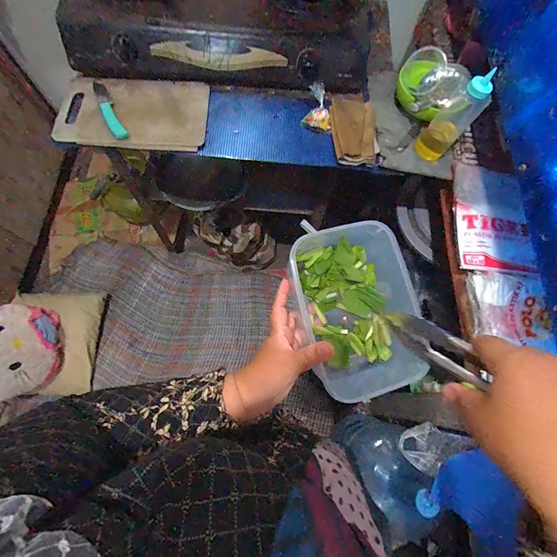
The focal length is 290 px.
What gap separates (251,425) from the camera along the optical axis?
1.028 ft

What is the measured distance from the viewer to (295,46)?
690mm

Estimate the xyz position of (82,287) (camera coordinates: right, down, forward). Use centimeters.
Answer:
(-85.3, 3.8, 127.5)

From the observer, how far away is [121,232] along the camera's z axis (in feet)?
4.49

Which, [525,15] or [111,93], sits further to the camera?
[111,93]

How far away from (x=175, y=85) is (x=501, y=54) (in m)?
0.67

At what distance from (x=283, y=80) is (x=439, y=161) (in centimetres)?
42.6

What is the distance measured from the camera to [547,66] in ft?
1.49

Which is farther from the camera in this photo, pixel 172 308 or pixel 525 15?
pixel 172 308

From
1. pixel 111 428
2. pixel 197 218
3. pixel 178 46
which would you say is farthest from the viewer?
pixel 197 218

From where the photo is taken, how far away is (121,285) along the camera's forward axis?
1.28m

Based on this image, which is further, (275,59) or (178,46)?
(275,59)

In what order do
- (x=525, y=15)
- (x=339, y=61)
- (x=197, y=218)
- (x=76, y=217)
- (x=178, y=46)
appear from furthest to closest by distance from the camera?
(x=76, y=217)
(x=197, y=218)
(x=339, y=61)
(x=178, y=46)
(x=525, y=15)

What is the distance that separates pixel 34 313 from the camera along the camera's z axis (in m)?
1.03

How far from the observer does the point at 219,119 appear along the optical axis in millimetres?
685

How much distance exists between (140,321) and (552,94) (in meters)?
1.35

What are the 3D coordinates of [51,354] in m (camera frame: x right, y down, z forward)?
(-0.819, 0.275, 1.056)

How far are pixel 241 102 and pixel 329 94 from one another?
0.21 meters

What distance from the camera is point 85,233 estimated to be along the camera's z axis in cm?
140.7

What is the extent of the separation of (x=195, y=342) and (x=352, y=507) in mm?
1005

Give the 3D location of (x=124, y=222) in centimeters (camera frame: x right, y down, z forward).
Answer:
(-71.8, -25.8, 136.4)

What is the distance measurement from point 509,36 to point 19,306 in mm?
1530

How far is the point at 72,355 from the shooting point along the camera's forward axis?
44.33 inches
